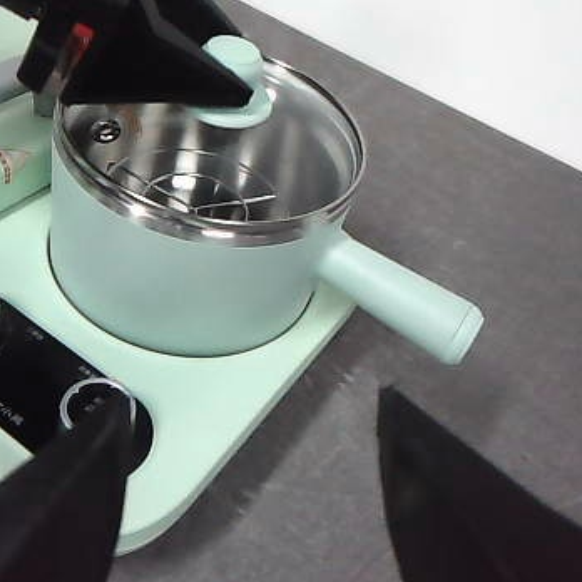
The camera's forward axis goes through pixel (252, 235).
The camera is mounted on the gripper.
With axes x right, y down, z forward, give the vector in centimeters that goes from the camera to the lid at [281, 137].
(1.6, -5.5, 42.6)

